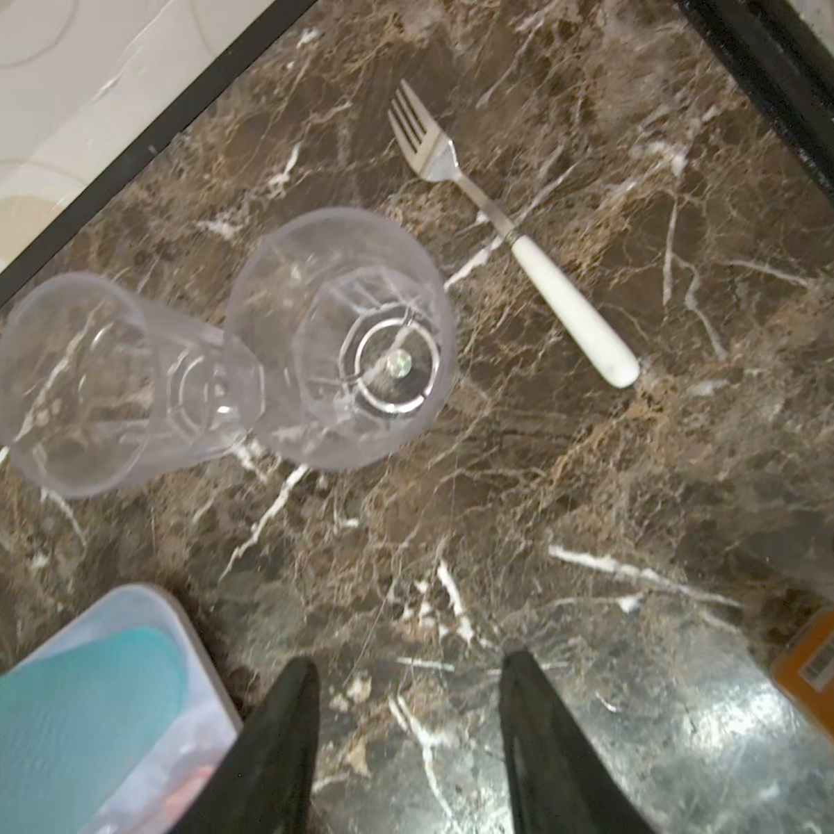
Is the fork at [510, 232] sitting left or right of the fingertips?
Right.
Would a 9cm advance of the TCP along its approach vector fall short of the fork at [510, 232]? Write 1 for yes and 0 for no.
1
